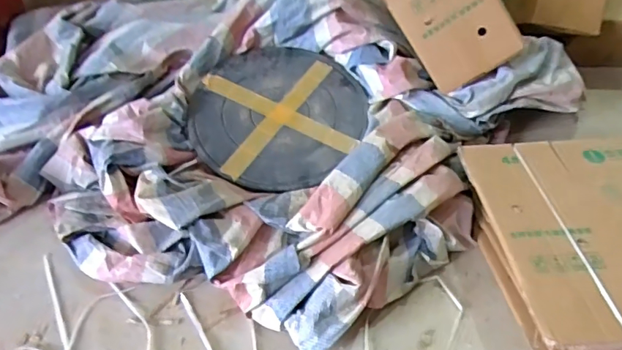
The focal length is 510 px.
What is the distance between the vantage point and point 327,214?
2.909 ft

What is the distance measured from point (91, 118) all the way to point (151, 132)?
12.4 cm

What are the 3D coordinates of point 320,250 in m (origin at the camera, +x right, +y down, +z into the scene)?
(0.016, 0.129, 0.874)

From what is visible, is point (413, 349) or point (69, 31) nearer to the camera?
point (413, 349)

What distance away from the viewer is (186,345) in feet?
2.831

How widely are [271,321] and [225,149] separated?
0.365 m

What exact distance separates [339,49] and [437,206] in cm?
42.2

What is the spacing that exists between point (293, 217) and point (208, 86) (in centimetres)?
36.0

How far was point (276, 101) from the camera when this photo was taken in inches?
42.78

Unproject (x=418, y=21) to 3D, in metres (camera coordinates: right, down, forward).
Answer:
(0.219, -0.311, 1.032)

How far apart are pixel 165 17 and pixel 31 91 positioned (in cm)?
32.7

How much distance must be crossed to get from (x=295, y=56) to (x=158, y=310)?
608 millimetres

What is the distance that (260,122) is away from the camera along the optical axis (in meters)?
1.071

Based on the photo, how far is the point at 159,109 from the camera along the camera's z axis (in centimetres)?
104.6

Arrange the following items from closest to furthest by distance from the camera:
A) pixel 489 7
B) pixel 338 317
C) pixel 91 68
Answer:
1. pixel 338 317
2. pixel 489 7
3. pixel 91 68

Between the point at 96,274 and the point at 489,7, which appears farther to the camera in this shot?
the point at 489,7

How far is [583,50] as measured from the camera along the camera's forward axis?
4.458 feet

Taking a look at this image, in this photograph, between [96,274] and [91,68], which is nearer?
[96,274]

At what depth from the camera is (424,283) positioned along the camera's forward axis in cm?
95.9

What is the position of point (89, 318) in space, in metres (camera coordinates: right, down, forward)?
(-0.374, 0.242, 0.860)

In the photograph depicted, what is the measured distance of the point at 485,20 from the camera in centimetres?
101.8

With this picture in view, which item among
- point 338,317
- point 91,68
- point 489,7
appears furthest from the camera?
point 91,68

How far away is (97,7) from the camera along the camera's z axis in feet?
3.956
